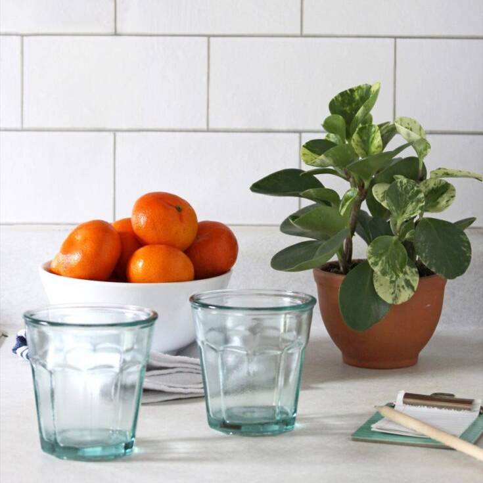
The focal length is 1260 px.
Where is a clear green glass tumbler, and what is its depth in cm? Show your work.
Location: (88, 376)
Edge pixels: (84, 459), (92, 304)
Size in pixels = sqrt((92 - 84)**2 + (459 - 304)**2) = 155 px
Real size ~ 10.5 cm
Distance = focal length * real size / size in pixels = 1260 * 10.5 / 155 = 85.4 cm
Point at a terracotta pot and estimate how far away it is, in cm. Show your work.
Location: (387, 331)
Edge pixels: (324, 323), (436, 326)
Size in pixels = sqrt((436 - 324)**2 + (326 - 323)**2) = 112 px
Real size ~ 9.7 cm
Distance = focal length * real size / size in pixels = 1260 * 9.7 / 112 = 109.1 cm
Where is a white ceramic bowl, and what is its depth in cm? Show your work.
Location: (141, 296)
Edge pixels: (43, 284), (225, 288)
Size in pixels = sqrt((225 - 43)**2 + (288 - 284)**2) = 182 px
Real size ~ 15.7 cm
Distance = focal length * real size / size in pixels = 1260 * 15.7 / 182 = 108.7 cm
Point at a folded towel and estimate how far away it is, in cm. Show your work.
Location: (158, 373)
Edge pixels: (13, 347), (202, 382)
Size in pixels = sqrt((202 - 13)**2 + (382 - 347)**2) = 192 px
Real size ~ 15.5 cm
Distance = focal length * real size / size in pixels = 1260 * 15.5 / 192 = 101.7 cm
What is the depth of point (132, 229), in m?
1.112
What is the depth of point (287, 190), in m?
1.086
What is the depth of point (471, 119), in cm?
130.5
